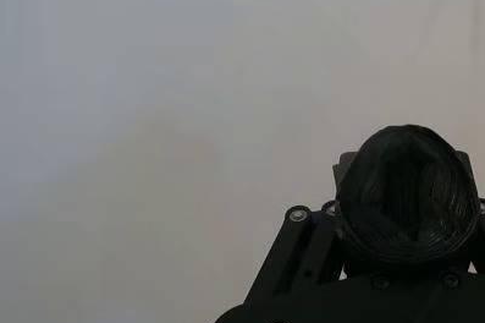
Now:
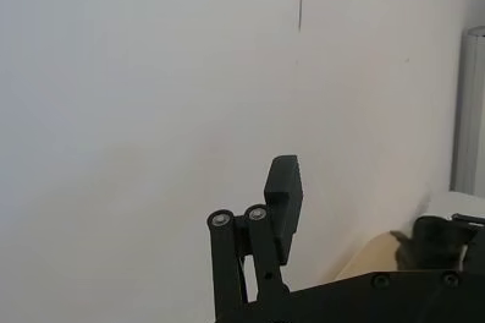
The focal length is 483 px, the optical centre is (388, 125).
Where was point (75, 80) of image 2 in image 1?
[358, 104]
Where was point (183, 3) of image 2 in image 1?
[407, 52]
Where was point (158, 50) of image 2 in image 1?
[394, 83]
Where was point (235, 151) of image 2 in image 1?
hidden
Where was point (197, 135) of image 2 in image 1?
hidden
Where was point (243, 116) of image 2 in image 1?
[437, 121]
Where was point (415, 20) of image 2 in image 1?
out of view
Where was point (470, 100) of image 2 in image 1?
out of view
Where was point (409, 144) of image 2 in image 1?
out of view
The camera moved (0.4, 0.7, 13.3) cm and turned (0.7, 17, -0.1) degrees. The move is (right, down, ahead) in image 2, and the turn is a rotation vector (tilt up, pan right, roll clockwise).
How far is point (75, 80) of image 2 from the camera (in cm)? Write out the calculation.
Match in image 1: (358, 104)
Lens distortion: small
Corrected for the turn = (358, 104) rotated by (-0.7, -17, 0.1) degrees = (207, 109)
Parallax in x = 207 - 75 = 132 px
Pixels from centre = 207 - 388 = -181 px
Depth = (focal length * move right - pixels from centre * move ahead) / parallax = (483 * 0.4 - (-181) * 13.3) / 132 = (193.2 - (-2407.3)) / 132 = 2600.5 / 132 = 19.7 cm
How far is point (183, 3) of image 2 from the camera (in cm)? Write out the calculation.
Match in image 1: (407, 52)
Lens distortion: small
Corrected for the turn = (407, 52) rotated by (-0.7, -17, 0.1) degrees = (261, 56)
Parallax in x = 261 - 183 = 78 px
Pixels from centre = 261 - 388 = -127 px
Depth = (focal length * move right - pixels from centre * move ahead) / parallax = (483 * 0.4 - (-127) * 13.3) / 78 = (193.2 - (-1689.1)) / 78 = 1882.3 / 78 = 24.1 cm
